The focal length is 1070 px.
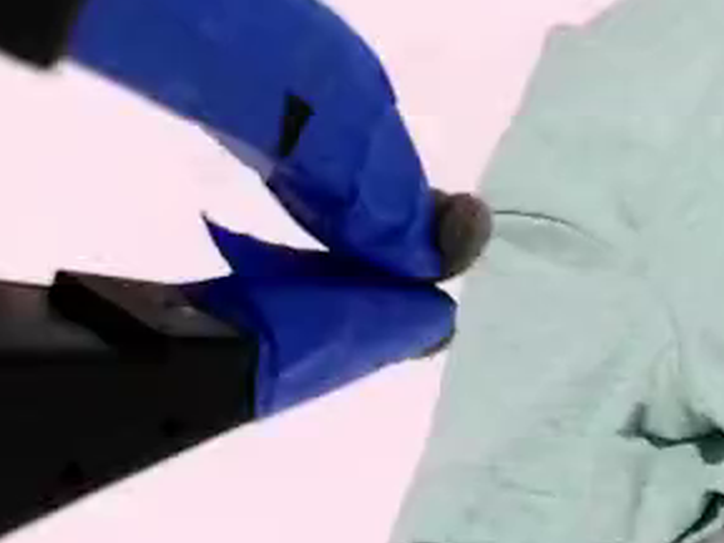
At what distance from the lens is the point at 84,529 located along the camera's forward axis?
250 mm

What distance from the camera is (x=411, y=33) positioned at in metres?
0.317

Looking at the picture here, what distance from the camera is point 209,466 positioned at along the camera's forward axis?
24.2cm

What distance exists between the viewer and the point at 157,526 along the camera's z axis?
9.36 inches

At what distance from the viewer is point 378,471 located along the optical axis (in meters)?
0.215

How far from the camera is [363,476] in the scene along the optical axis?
216 mm

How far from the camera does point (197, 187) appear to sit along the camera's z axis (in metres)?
0.323

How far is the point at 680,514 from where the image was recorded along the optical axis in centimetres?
16.1
